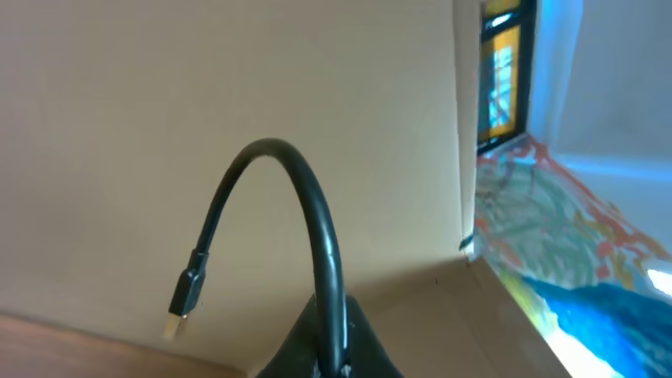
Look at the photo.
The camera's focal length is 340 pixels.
How far would I have to move to get from the spot at (383, 180) to the spot at (143, 238) in a straight line (cm)? Round it. Format: JSON -> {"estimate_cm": 38}
what is distance of the spot at (107, 46) to the camera
Use cm. Round it. Format: JSON -> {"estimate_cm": 30}
Give the pixel coordinates of the plain beige wall. Format: JSON -> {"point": [158, 105]}
